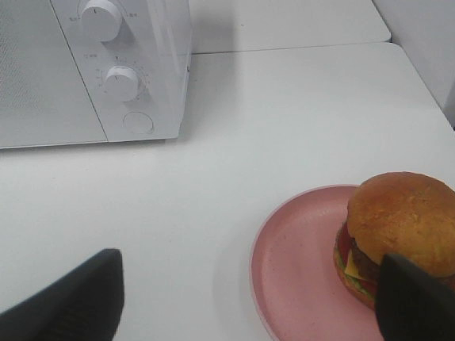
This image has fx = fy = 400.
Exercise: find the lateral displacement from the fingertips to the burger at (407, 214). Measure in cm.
right: 12.9
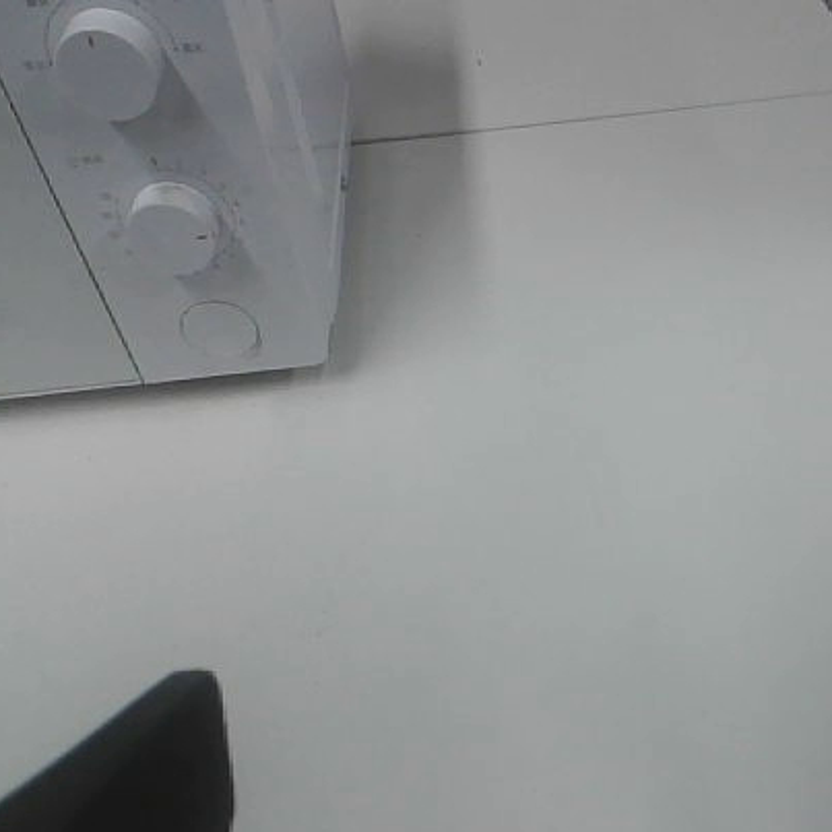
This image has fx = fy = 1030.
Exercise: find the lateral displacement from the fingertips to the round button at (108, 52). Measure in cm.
left: 15.2
